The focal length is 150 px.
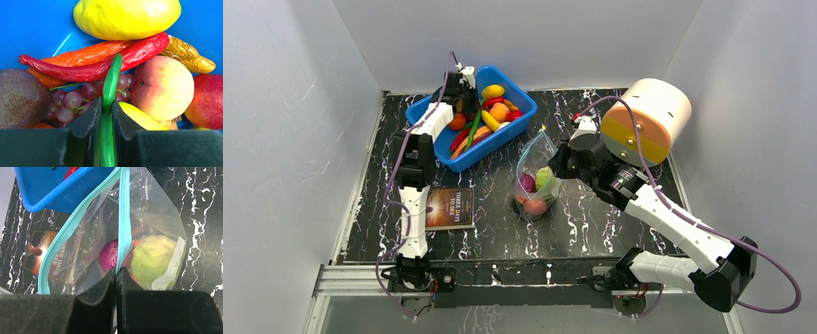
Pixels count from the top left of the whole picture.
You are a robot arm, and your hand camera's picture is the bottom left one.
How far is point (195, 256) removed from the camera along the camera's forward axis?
0.307 meters

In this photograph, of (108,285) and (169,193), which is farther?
(169,193)

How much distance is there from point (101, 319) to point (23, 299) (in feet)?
0.124

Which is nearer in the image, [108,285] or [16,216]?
[108,285]

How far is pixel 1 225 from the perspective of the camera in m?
0.655

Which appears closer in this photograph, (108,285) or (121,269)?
(108,285)

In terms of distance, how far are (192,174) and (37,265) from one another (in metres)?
0.512

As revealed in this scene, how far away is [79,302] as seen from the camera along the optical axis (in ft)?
0.136

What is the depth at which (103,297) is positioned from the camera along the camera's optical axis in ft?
0.238

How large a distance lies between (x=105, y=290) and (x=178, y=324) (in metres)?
0.060

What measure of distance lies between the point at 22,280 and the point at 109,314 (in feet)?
1.833

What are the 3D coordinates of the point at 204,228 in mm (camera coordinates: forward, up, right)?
(305, 47, 198)

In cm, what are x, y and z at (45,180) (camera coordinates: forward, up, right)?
(47.7, 21.2, -20.0)

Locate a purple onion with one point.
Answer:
(109, 255)

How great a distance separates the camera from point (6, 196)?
0.657 meters

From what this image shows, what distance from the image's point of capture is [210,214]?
11.89 inches

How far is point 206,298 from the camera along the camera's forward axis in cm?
3.1

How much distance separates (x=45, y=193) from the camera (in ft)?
1.476

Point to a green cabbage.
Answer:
[151, 259]
